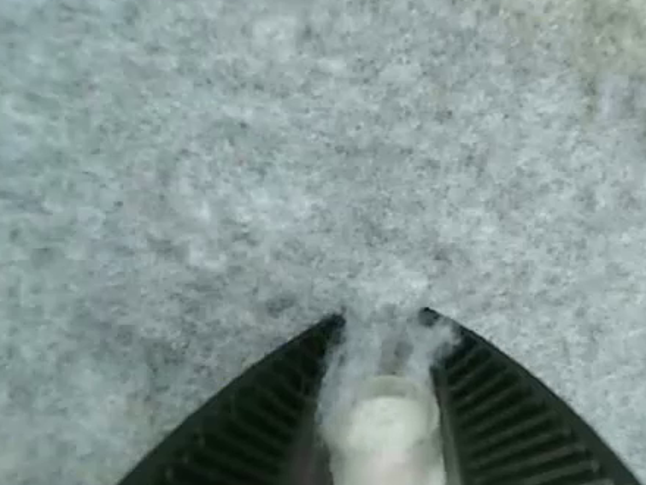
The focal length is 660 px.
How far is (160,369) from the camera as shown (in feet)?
0.40

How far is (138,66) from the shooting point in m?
0.10

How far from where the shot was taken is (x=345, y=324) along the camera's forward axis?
0.388ft

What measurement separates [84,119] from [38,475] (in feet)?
0.21

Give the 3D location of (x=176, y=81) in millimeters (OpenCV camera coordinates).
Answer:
(-23, -25, 106)

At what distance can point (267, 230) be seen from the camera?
114mm

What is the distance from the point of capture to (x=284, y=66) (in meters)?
0.11

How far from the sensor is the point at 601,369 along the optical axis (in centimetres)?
12.8

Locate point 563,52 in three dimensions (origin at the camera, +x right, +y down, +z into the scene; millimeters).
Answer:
(40, -32, 109)

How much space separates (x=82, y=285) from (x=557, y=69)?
0.09 metres

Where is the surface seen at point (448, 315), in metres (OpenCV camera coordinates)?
(0.023, 0.014, 0.122)

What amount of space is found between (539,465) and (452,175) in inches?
1.96

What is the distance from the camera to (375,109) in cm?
11.0

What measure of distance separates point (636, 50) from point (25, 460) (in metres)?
0.13

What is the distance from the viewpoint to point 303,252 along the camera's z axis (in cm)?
11.6

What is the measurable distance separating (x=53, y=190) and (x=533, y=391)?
0.08 metres

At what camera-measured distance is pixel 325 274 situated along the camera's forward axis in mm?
117

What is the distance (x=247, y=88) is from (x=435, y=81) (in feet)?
0.10

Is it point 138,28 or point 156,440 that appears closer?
point 138,28
